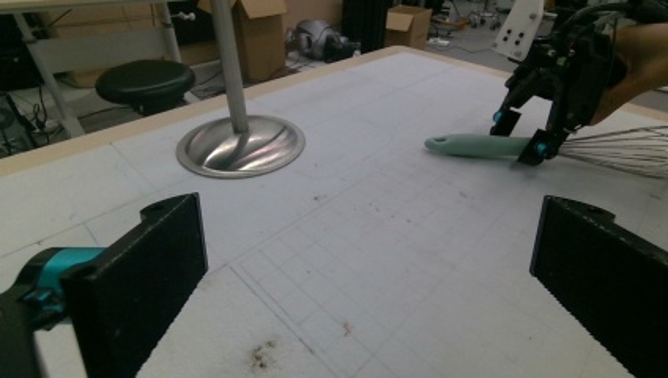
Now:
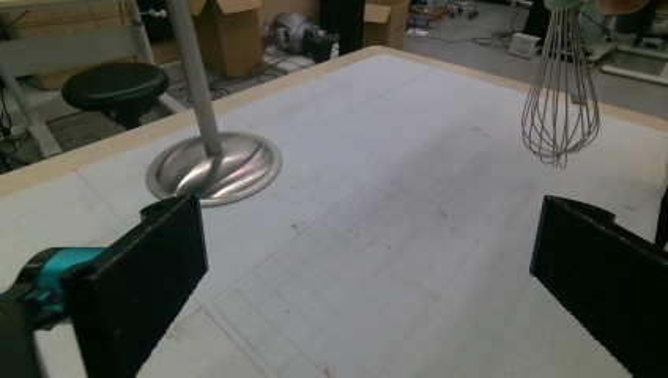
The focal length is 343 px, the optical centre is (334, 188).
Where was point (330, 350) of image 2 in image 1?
[349, 307]
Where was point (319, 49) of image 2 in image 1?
[340, 55]
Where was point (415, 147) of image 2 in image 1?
[435, 134]
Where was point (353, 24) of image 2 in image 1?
[375, 31]
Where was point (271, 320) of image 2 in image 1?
[293, 278]
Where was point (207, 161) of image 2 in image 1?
[234, 138]
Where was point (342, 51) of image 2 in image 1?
[365, 51]
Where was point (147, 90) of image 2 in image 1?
[174, 86]
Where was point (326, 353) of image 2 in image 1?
[346, 309]
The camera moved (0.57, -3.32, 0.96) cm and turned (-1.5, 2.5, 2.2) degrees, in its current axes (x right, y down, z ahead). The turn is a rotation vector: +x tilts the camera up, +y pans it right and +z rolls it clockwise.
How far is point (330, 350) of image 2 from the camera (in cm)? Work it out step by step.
Match in image 1: (349, 307)
Lens distortion: small
With the camera's turn undone = (349, 307) rotated by (1.5, -2.5, -2.2) degrees = (338, 297)
Parallax in y = 297 - 350 = -53 px
Pixels from centre = 297 - 188 = 109 px
Depth = (focal length · move down - pixels from centre · move ahead) / parallax = (343 · (-3.32) - 109 · 0.96) / (-53) = (-1138.76 - 104.64) / (-53) = -1243.4 / (-53) = 23.5 cm
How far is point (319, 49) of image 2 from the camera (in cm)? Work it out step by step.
Match in image 1: (340, 55)
Lens distortion: small
With the camera's turn undone = (340, 55) rotated by (1.5, -2.5, -2.2) degrees = (320, 45)
Parallax in y = 45 - 49 = -4 px, too small to triangulate
Depth by eye ≈ 238.9 cm
